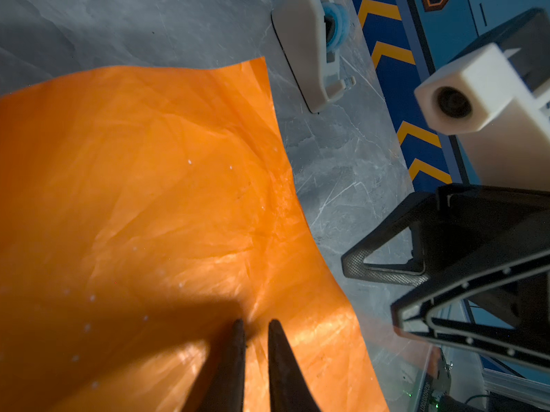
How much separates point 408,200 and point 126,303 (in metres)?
0.19

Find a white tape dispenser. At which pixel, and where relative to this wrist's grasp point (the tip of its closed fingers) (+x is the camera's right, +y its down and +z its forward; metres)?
(310, 53), offset (0.045, -0.205, 0.158)

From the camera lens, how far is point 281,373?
2.74 inches

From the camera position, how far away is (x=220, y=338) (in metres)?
0.09

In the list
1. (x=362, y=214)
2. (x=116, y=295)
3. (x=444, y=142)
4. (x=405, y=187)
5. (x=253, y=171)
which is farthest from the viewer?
(x=444, y=142)

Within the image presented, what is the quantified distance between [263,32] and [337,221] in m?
0.22

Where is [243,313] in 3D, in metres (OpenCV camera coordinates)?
(-0.014, 0.041, 0.095)

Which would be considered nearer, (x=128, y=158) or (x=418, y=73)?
(x=128, y=158)

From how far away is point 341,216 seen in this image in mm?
298

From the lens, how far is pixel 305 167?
0.26 meters

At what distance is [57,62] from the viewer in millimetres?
122

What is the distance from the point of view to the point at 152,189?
7.4 centimetres

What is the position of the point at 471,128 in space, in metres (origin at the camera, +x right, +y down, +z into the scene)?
(0.107, -0.040, 0.134)

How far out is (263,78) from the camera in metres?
0.12

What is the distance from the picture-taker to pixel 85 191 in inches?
2.39

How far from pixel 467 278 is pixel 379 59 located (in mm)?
526

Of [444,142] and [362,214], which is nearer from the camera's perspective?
[362,214]

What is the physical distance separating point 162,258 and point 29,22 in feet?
0.50
